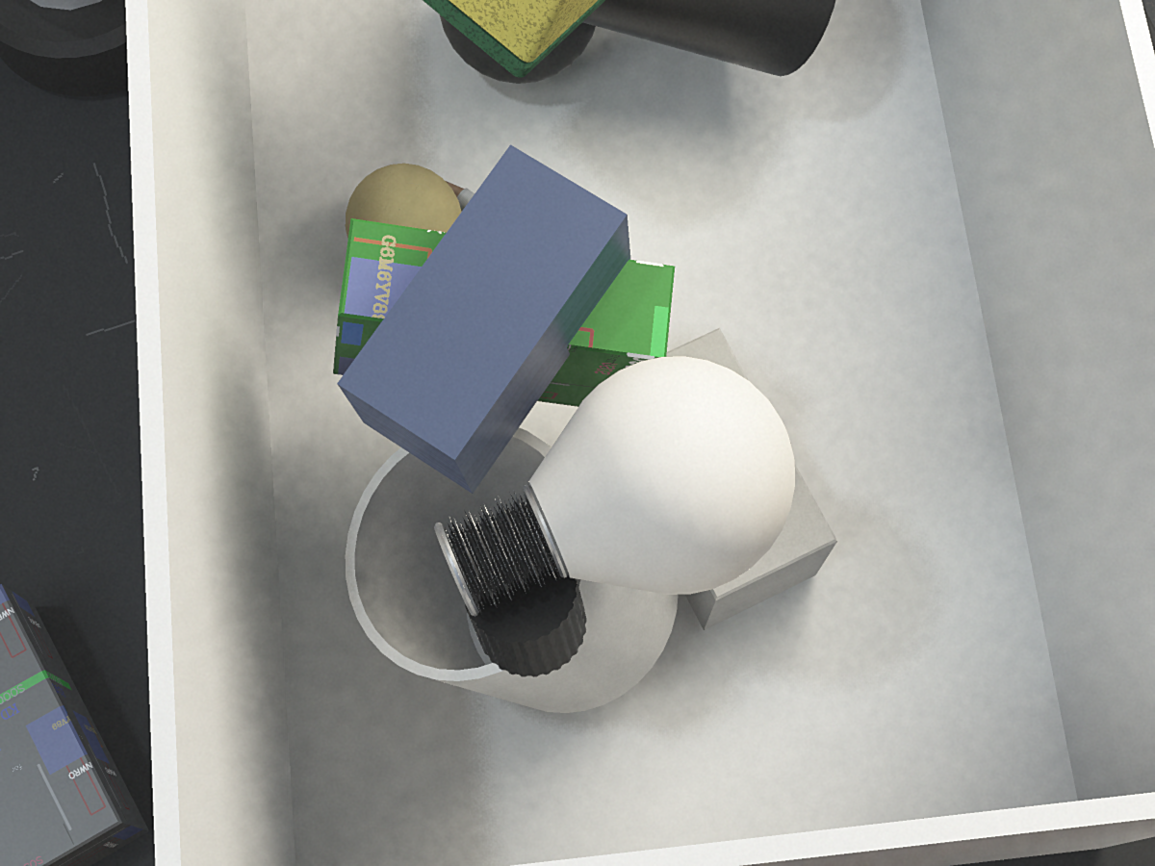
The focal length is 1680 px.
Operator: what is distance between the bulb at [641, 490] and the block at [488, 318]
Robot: 0.062 metres
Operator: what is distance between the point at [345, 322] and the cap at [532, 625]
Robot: 0.096 metres
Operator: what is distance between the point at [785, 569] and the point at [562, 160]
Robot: 0.179 metres
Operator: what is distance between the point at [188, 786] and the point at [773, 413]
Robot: 0.163 metres
